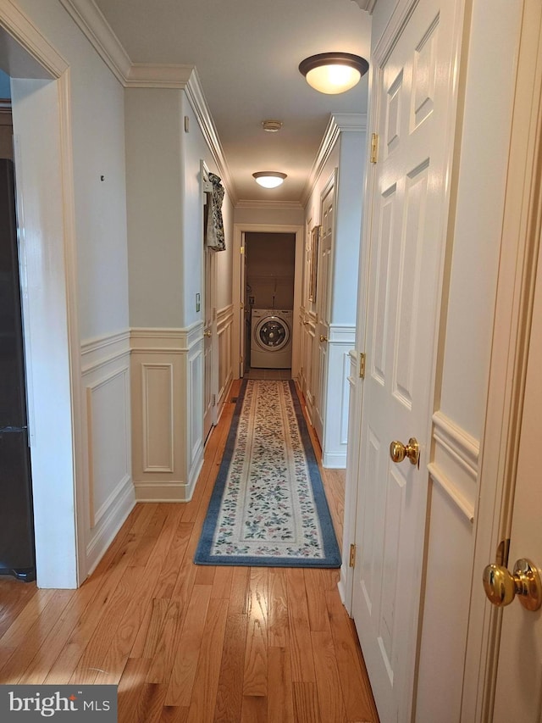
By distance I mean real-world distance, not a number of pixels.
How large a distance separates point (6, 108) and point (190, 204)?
1.11 meters

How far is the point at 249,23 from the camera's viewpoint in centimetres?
203

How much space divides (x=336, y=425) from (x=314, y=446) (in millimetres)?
468

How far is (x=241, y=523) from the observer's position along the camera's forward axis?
101 inches

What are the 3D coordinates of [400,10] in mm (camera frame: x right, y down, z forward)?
(364, -981, 1315)

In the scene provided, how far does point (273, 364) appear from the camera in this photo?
7.55 m

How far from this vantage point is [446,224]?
955 mm

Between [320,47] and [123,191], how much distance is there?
1225mm

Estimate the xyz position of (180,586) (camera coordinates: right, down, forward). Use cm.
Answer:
(-39, 97, 203)

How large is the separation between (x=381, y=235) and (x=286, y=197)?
15.5 feet

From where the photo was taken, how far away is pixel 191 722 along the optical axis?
4.55 feet

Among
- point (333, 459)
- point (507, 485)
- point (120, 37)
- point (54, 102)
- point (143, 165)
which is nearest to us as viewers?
point (507, 485)

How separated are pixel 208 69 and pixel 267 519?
2.44 m

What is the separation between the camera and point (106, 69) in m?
2.24

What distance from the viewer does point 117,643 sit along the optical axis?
66.6 inches

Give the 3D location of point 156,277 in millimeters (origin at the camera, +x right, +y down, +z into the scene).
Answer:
(-651, -476, 2668)

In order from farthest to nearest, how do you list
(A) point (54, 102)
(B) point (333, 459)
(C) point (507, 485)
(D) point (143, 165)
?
1. (B) point (333, 459)
2. (D) point (143, 165)
3. (A) point (54, 102)
4. (C) point (507, 485)

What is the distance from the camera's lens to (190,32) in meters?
2.12

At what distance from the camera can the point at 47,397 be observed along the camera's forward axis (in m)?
1.89

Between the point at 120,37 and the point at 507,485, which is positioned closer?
the point at 507,485

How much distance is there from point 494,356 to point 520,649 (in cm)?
38

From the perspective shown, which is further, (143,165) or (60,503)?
(143,165)

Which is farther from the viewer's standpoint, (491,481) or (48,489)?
(48,489)
